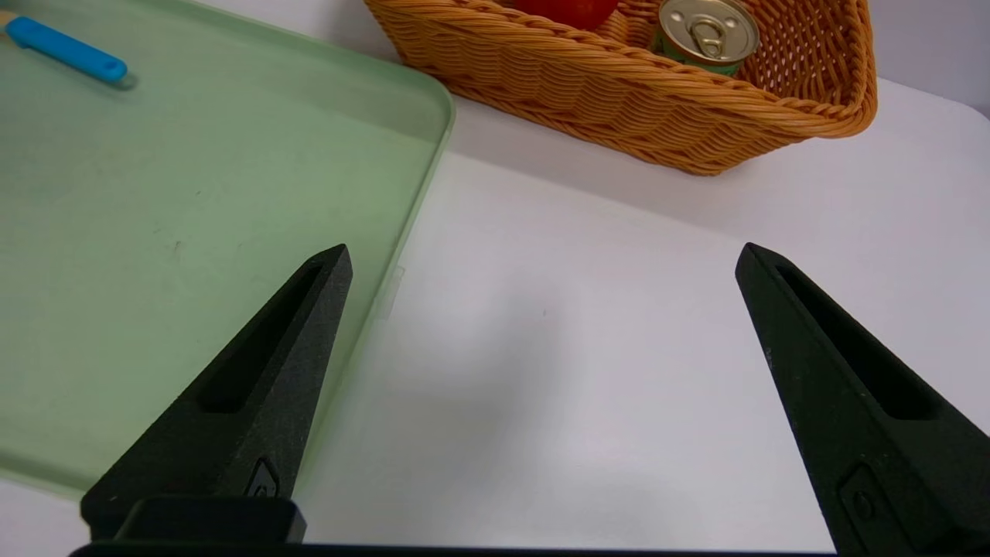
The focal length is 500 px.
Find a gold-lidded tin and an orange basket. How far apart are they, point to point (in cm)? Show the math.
Gold-lidded tin: pixel (706, 35), depth ≈ 32.0 cm
Orange basket: pixel (696, 121), depth ≈ 27.0 cm
Difference in the image plane ≈ 7.6 cm
Depth difference = 32.0 - 27.0 = 5.0 cm
Total distance = √(difference in the image plane² + depth difference²) = √(7.6² + 5.0²) = 9.1 cm
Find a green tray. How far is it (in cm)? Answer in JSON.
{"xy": [187, 180], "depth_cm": 27.0}
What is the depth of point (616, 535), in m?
0.224
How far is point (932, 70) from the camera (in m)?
0.397
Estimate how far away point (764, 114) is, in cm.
23.9
